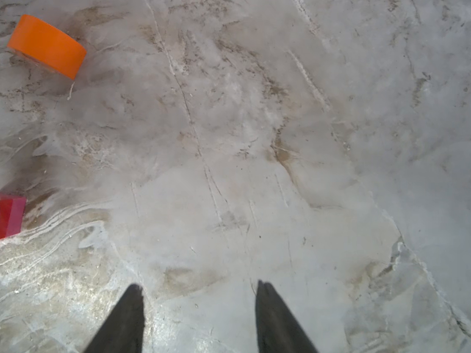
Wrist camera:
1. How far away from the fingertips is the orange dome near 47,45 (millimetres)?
247
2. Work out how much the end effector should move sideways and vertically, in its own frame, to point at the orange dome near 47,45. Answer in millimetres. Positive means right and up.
[-140, 41]
